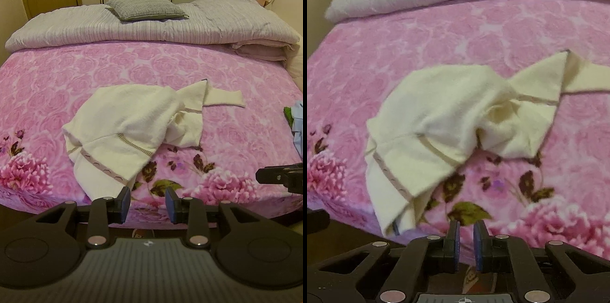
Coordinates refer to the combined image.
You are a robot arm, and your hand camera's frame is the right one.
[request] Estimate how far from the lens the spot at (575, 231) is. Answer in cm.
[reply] 35.8
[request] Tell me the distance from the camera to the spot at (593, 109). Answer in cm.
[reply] 45.2
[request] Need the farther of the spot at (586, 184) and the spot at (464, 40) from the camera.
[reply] spot at (464, 40)
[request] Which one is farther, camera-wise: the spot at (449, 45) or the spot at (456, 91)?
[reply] spot at (449, 45)
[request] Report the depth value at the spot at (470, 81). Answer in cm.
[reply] 44.2
